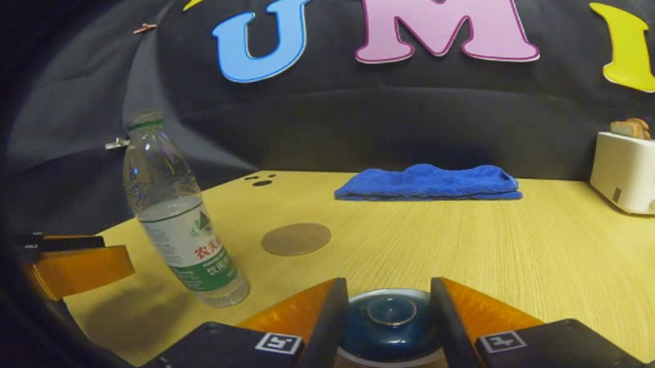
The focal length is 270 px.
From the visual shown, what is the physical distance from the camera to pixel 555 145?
38.5cm

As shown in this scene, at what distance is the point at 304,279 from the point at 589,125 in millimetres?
625

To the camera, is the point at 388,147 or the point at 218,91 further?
the point at 218,91

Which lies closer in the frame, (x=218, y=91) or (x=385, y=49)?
(x=385, y=49)

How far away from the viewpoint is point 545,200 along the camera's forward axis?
13.28 inches

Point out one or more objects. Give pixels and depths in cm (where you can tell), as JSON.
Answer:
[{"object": "round brown coaster", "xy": [295, 238], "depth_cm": 36.1}, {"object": "lidded teacup", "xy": [390, 324]}]

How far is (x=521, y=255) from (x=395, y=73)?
45.2 cm

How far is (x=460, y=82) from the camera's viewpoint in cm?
43.0

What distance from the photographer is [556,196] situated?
0.342 meters

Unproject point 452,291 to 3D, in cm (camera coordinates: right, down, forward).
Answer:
(6.3, 6.5, 11.2)

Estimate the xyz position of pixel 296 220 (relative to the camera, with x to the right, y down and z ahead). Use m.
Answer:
(-0.053, 0.068, 0.428)

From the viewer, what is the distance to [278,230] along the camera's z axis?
39.3 centimetres

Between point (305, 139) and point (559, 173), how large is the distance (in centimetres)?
64.1

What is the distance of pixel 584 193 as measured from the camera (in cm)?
32.1

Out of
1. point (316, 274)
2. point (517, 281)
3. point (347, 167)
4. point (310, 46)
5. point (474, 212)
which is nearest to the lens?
point (517, 281)

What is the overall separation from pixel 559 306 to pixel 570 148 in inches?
17.93

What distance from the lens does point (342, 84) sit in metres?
0.545

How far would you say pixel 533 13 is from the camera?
0.278 metres
